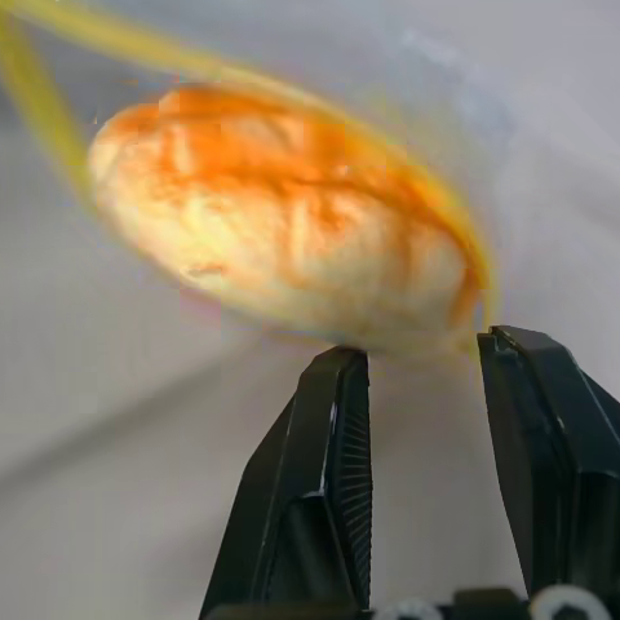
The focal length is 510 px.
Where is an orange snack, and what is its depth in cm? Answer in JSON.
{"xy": [301, 222], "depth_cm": 7.7}
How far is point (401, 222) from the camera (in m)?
0.083
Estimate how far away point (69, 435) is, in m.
0.122
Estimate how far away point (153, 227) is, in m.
0.078
